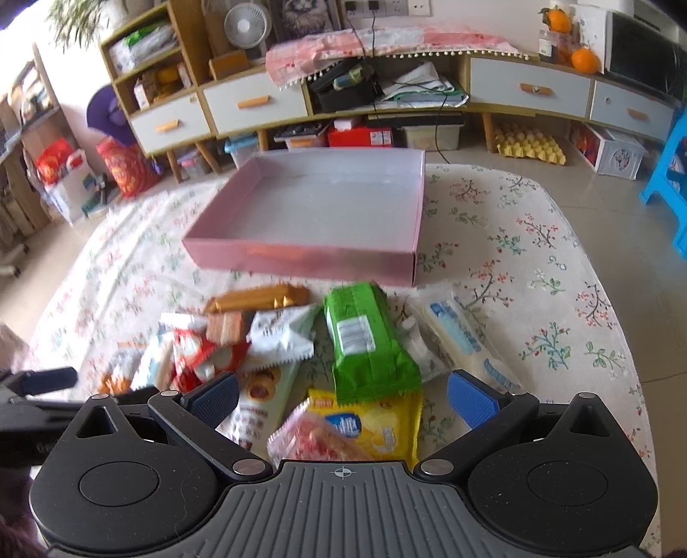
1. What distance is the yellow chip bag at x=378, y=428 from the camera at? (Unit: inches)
roughly 8 inches
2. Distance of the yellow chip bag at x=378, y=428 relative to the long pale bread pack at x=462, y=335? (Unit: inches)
roughly 4 inches
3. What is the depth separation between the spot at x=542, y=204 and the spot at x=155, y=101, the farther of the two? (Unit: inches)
roughly 23 inches
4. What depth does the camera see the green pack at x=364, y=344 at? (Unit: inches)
roughly 8 inches
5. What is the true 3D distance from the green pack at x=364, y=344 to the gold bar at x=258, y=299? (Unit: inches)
roughly 5 inches
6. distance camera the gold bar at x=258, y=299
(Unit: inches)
roughly 11 inches
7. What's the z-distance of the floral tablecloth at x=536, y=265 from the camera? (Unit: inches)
roughly 11 inches
